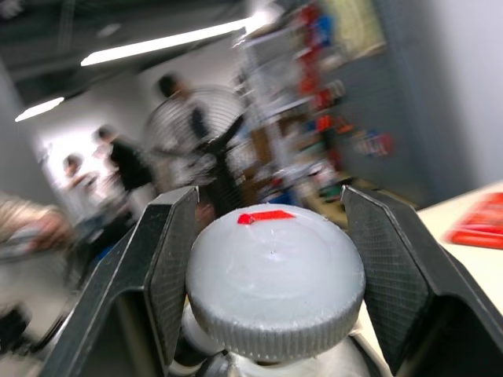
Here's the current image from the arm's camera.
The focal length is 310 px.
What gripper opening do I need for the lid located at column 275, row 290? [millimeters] 45 mm
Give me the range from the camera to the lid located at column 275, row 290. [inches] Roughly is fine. 3 in
